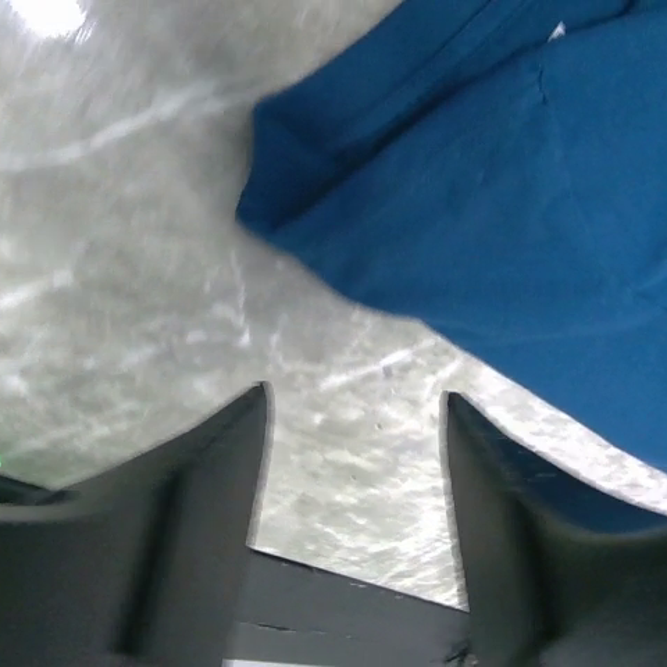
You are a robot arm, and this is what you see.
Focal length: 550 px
* **the blue cloth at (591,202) lateral position vs fingertips:** right 87 mm
* **lens-to-blue cloth distance:** 208 mm
